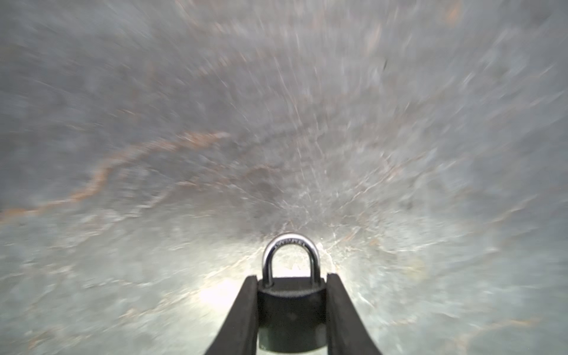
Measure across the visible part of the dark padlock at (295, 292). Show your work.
Physical size ≈ 2.8 cm
Edge pixels: (258, 293), (325, 292)
Apparent size = √((325 − 258)² + (293 − 292)²) = 67 px
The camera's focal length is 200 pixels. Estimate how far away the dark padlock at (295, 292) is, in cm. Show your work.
Depth = focal length × physical size ÷ apparent size = 200 × 2.8 ÷ 67 = 8.4 cm
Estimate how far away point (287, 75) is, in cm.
16.3
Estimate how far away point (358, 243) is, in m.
0.166
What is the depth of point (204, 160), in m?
0.156
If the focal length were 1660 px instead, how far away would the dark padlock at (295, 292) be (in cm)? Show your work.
Depth = focal length × physical size ÷ apparent size = 1660 × 2.8 ÷ 67 = 69.4 cm
